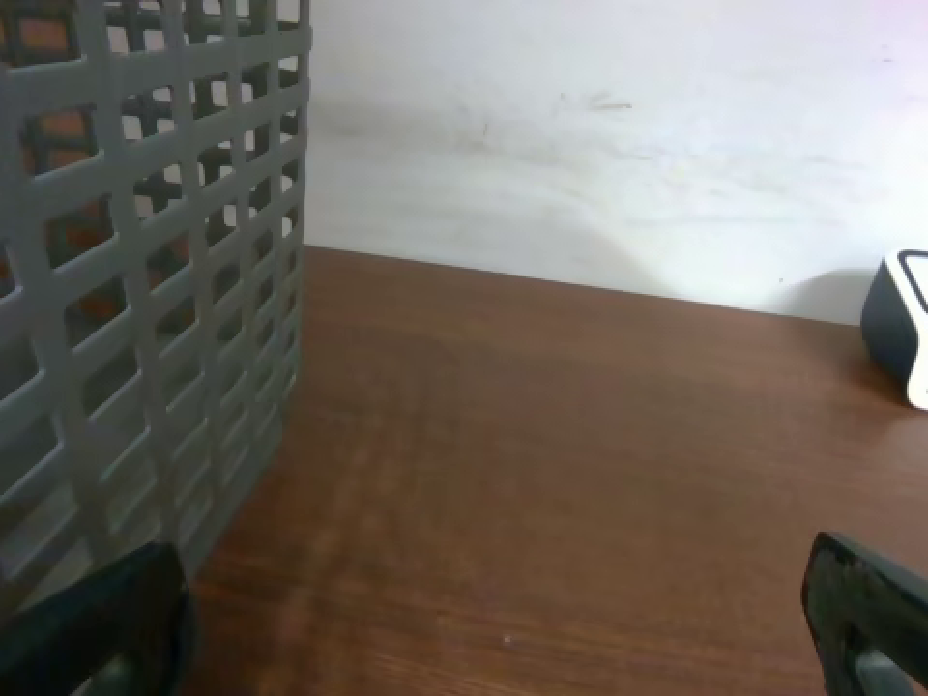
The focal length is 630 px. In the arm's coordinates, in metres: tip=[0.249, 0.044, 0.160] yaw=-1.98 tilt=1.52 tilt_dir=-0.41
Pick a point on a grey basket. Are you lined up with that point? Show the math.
Grey basket: at (93, 122)
Going straight down, the gripper lands: below the image
Offset right in the image ≈ -0.102 m
Offset up in the image ≈ 0.093 m
Image right, in the arm's axes = (cos(yaw), sin(yaw)) = (cos(-1.98), sin(-1.98)) = (-0.398, -0.917)
Image up, in the arm's axes = (-sin(yaw), cos(yaw)) = (0.917, -0.398)
Move = offset right × image right + offset up × image up = -0.102 × (-0.398, -0.917) + 0.093 × (0.917, -0.398) = (0.126, 0.057) m
Target = tip + move = (0.249, 0.044) + (0.126, 0.057) = (0.375, 0.101) m
Length of the move = √(0.126² + 0.057²) = 0.138 m
Lined up (within 0.02 m)? 0.138 ≥ 0.02, so no
